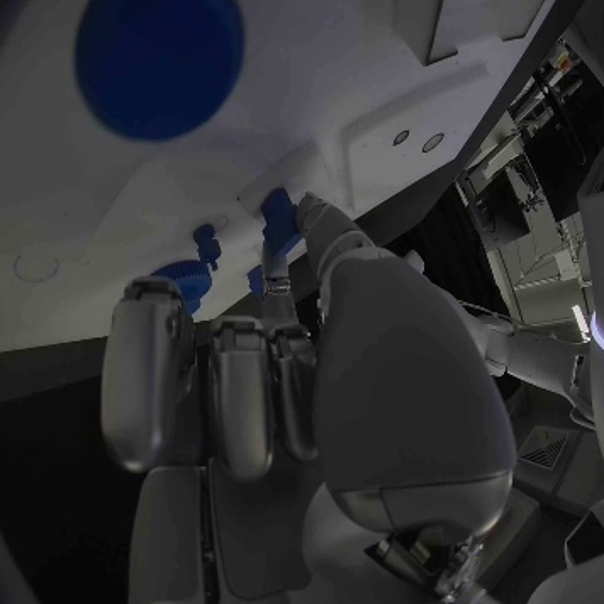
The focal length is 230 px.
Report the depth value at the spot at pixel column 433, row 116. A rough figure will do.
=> 117 millimetres
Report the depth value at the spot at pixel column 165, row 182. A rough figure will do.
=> 85 millimetres
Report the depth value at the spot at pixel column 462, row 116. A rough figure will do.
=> 131 millimetres
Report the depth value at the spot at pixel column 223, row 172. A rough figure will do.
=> 100 millimetres
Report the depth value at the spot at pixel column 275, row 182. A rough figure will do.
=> 117 millimetres
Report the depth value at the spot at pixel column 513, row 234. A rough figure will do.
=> 974 millimetres
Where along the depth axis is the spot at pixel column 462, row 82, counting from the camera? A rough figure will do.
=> 93 millimetres
